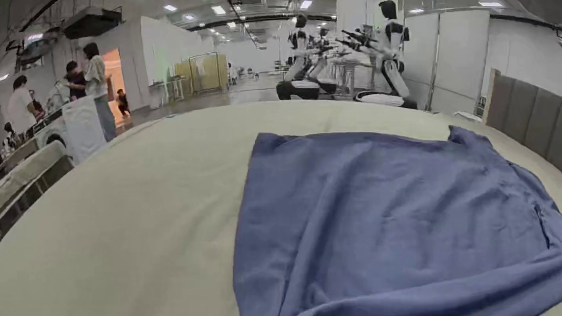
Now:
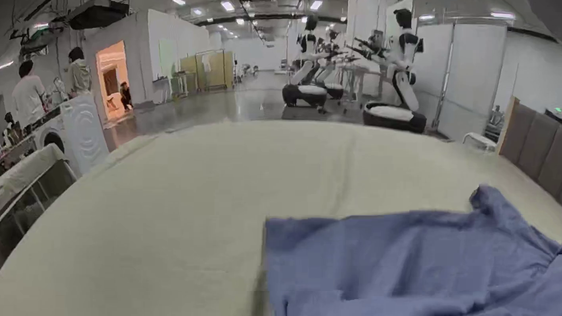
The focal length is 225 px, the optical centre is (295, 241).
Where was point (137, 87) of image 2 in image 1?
[133, 93]
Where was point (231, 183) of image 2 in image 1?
[227, 135]
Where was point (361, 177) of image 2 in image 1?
[343, 127]
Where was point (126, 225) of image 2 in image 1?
[133, 170]
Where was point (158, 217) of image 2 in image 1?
[163, 161]
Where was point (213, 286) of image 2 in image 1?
[208, 187]
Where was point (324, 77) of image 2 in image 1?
[316, 73]
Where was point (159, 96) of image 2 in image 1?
[155, 100]
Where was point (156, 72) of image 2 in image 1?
[151, 78]
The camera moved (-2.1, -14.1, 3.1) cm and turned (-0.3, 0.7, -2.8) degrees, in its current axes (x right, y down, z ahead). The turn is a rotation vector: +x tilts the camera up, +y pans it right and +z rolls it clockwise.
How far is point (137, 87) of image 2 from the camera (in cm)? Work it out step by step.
Same point in image 1: (133, 93)
Lens distortion: too large to triangulate
Depth by eye ≈ 440.4 cm
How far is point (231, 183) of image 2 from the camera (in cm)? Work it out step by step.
Same point in image 1: (227, 135)
Lens distortion: too large to triangulate
Depth by eye ≈ 45.4 cm
